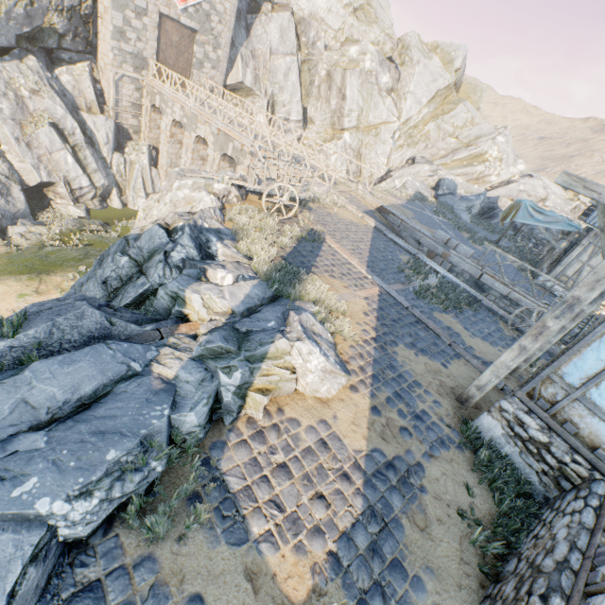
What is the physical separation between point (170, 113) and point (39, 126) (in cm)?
787

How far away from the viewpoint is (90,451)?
9.45 feet

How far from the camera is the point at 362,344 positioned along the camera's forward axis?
6395 millimetres

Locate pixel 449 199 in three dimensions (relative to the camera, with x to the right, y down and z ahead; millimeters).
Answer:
(12634, -8816, 26000)

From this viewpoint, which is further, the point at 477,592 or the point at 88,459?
the point at 477,592

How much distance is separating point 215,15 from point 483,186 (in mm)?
26670

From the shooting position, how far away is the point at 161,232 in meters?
6.57

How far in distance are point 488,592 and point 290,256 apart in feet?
23.5

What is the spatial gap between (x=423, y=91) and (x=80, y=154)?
31.1 metres

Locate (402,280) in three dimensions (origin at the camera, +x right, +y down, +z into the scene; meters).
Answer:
(3.26, -0.73, 9.90)

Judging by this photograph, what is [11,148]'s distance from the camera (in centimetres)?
1769

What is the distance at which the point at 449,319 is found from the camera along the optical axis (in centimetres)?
884

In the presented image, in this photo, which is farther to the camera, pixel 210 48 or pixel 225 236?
pixel 210 48

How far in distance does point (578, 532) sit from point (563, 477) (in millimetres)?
1362

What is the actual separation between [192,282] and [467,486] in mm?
5539

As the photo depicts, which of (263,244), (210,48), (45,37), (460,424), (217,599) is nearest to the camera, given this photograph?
(217,599)

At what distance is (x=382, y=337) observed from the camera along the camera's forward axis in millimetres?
6855

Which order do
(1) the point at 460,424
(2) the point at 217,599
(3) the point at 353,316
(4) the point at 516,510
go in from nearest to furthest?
(2) the point at 217,599
(4) the point at 516,510
(1) the point at 460,424
(3) the point at 353,316

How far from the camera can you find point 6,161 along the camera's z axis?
17.8 metres

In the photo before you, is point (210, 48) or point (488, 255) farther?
point (210, 48)

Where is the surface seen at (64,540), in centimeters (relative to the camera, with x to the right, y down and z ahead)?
(-201, 201, 256)

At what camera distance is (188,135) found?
2106 cm

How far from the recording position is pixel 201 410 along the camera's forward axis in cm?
371
